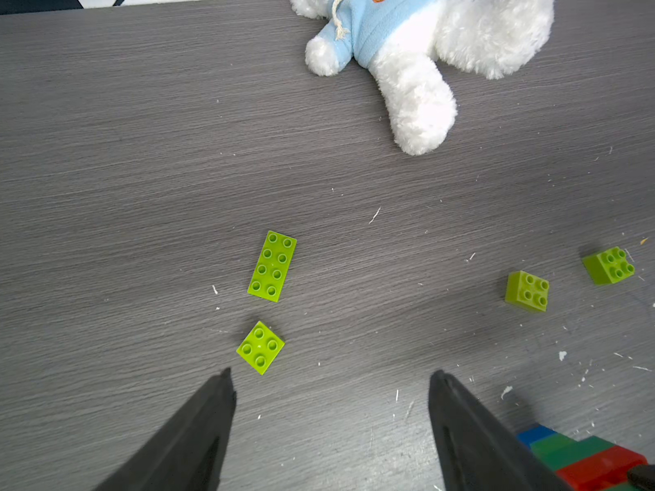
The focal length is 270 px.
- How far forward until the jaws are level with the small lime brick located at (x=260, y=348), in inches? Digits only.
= 4.6
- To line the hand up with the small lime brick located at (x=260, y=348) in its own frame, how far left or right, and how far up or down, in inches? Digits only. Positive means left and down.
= 2.3, 4.3
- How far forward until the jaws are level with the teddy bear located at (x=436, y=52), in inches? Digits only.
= 12.3
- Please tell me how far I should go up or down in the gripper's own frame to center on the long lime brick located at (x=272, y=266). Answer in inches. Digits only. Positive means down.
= 2.5
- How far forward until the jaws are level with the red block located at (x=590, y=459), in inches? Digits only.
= 2.0
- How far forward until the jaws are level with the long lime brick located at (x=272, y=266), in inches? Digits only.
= 6.8
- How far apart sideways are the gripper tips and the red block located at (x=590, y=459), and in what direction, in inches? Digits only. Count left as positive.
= -7.9
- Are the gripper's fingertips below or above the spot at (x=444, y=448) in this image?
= Above
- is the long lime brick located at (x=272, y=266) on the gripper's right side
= No
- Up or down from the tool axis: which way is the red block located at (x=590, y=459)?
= down
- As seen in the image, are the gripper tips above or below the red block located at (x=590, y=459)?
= Above
